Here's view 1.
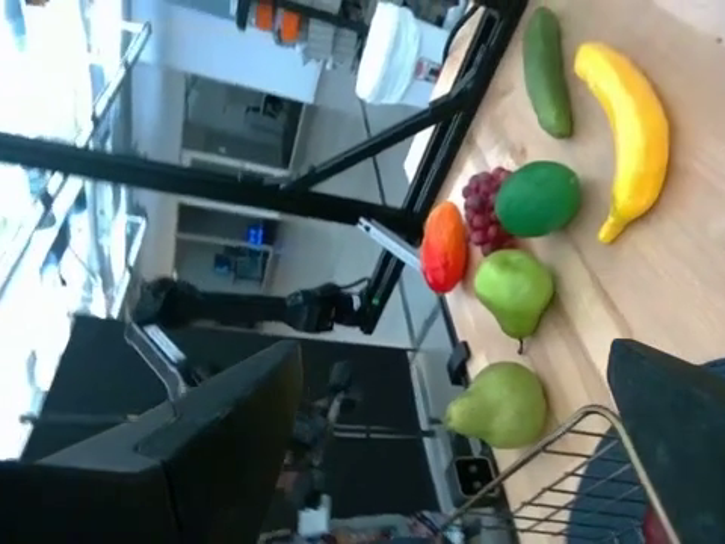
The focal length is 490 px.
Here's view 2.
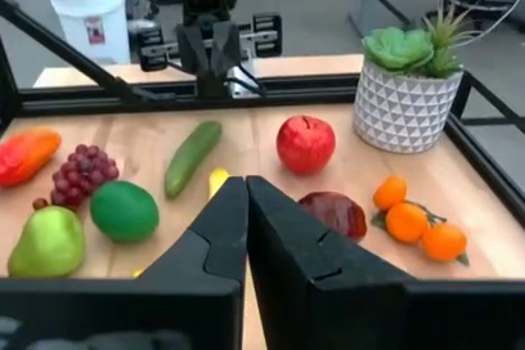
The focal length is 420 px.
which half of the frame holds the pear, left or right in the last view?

Left

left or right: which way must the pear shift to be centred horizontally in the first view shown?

Left

